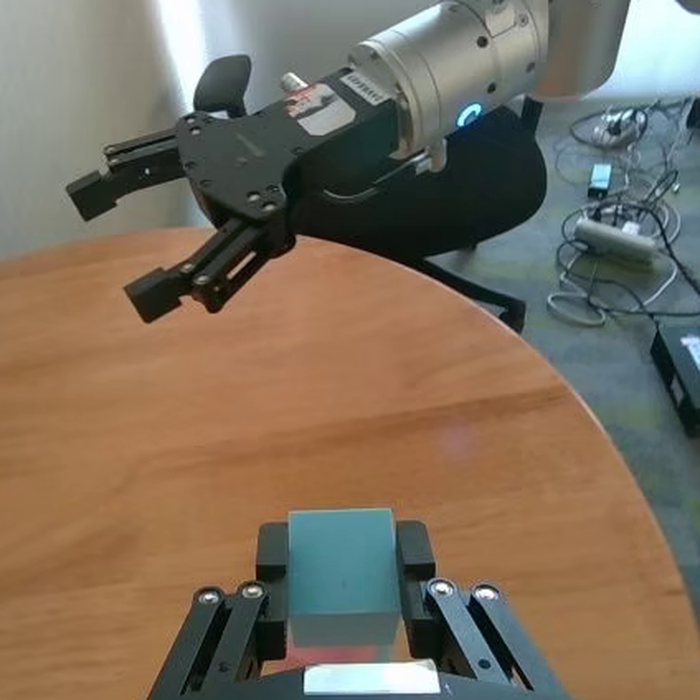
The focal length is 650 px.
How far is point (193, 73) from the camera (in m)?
1.28
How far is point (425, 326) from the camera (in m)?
0.40
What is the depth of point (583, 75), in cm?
32.9
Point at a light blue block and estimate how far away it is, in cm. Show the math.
Location: (345, 605)
Edges: (341, 511), (346, 645)
Size in pixels = √((346 − 341)² + (645 − 511)²) = 134 px
Real size ≈ 3.6 cm
Distance = focal length × real size / size in pixels = 650 × 3.6 / 134 = 17.5 cm
